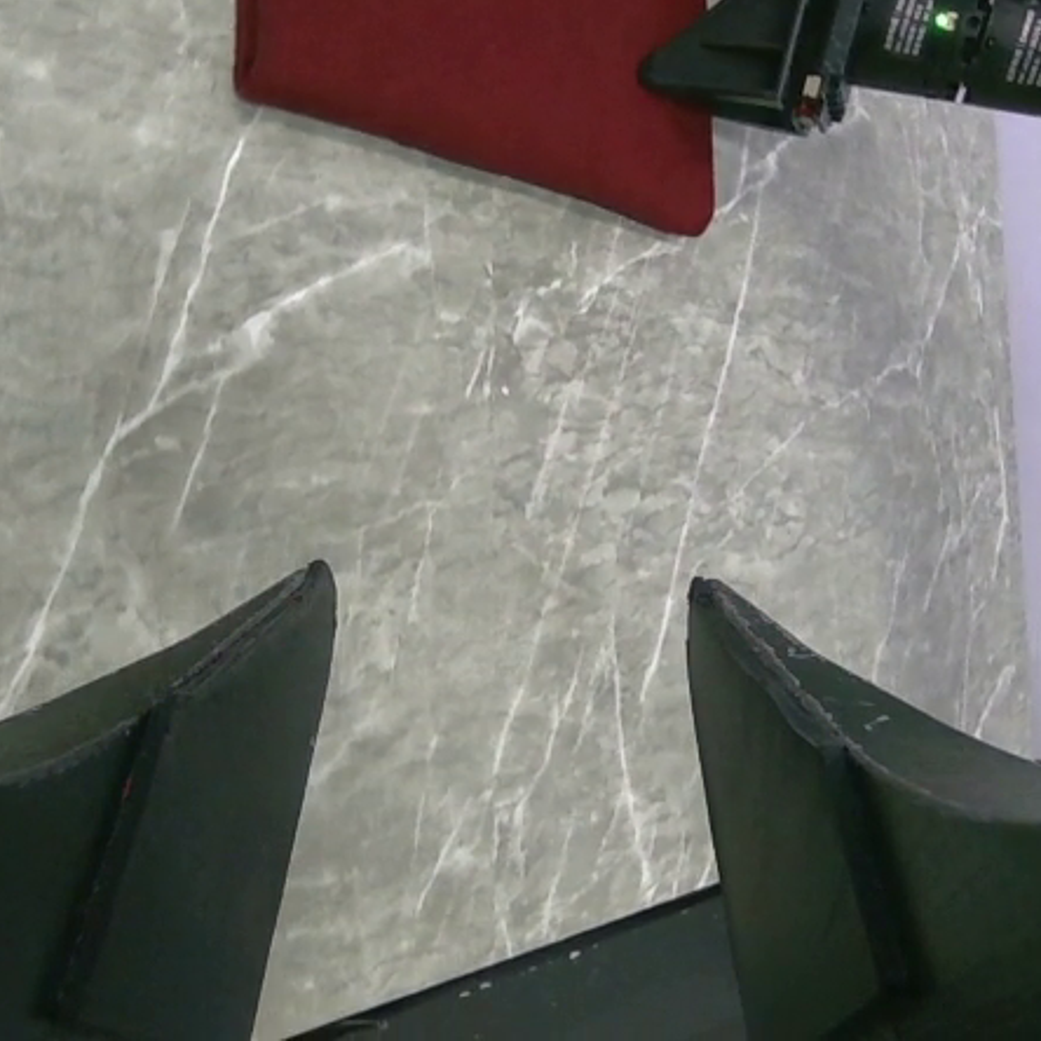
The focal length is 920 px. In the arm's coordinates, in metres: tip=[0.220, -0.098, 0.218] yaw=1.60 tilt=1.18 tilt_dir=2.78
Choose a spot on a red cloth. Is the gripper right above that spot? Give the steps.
Red cloth: at (484, 43)
Spot straight below the gripper: (104, 602)
Error right in the image ≈ 0.138 m
Error up in the image ≈ 0.257 m
Image right, in the arm's axes = (cos(yaw), sin(yaw)) = (cos(1.60), sin(1.60)) = (-0.029, 1.000)
Image up, in the arm's axes = (-sin(yaw), cos(yaw)) = (-1.000, -0.029)
Move = error right × image right + error up × image up = 0.138 × (-0.029, 1.000) + 0.257 × (-1.000, -0.029) = (-0.261, 0.131) m
Target = tip + move = (0.220, -0.098) + (-0.261, 0.131) = (-0.041, 0.033) m
Distance to move = √((-0.261)² + 0.131²) = 0.292 m
Lined up (within 0.02 m)? 0.292 ≥ 0.02, so no
